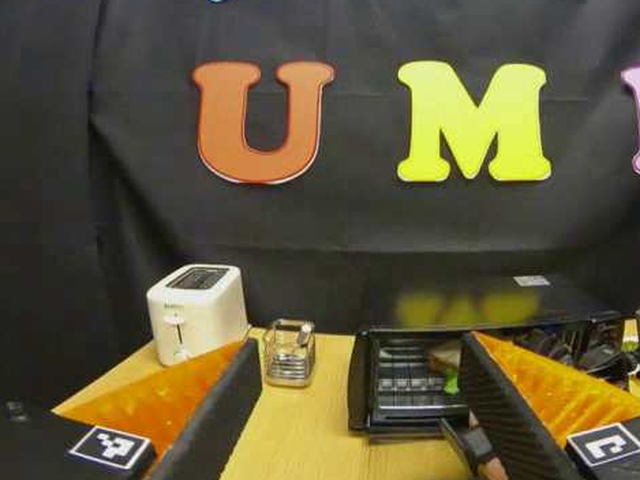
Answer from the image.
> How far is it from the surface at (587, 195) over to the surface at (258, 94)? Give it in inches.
28.9 in
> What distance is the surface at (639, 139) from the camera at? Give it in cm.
74.2 cm
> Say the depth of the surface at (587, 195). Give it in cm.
77.8 cm
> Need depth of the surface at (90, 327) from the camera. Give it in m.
0.893 m
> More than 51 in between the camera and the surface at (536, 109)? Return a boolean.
false
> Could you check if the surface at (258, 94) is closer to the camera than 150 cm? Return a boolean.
true
